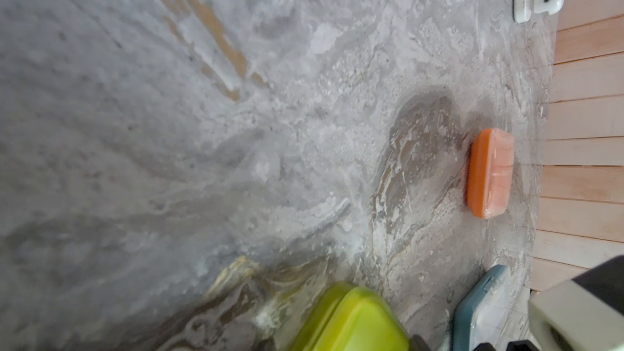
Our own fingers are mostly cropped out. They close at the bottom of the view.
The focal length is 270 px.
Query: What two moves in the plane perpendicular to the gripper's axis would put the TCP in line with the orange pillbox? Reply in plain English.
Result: To aim the arm at the orange pillbox, jog it 119 mm to the right and 18 mm up.
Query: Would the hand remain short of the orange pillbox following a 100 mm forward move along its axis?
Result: Yes.
